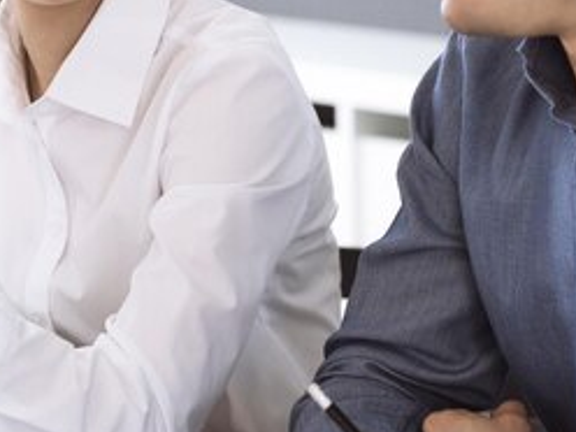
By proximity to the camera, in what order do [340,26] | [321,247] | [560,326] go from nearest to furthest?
[560,326]
[321,247]
[340,26]

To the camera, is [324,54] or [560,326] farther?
[324,54]

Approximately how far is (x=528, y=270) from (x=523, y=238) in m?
0.03

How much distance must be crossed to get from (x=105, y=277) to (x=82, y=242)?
0.14 ft

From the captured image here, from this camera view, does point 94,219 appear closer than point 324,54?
Yes

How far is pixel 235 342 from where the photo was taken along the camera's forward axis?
2.05 metres

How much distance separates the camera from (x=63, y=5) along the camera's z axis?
2286 mm

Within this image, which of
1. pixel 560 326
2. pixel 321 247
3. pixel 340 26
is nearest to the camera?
pixel 560 326

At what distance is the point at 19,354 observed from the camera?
6.05ft

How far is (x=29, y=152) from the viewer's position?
227cm

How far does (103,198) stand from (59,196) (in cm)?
5

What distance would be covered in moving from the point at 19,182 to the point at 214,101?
269 millimetres

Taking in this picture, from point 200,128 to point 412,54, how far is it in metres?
2.16

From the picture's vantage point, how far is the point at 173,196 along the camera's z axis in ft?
6.83

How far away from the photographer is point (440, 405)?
2.06 metres

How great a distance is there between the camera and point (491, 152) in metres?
2.03

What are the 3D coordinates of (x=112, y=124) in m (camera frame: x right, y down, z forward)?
(-0.18, -0.10, 2.24)

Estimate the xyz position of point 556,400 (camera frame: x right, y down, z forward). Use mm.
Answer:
(248, 171, 2031)

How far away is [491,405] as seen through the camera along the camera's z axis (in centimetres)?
211

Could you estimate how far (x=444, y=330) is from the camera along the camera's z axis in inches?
80.7

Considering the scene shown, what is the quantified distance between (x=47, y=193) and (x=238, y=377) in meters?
0.28

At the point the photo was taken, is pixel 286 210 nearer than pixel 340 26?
Yes

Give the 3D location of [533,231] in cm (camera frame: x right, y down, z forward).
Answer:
(22, 1, 198)
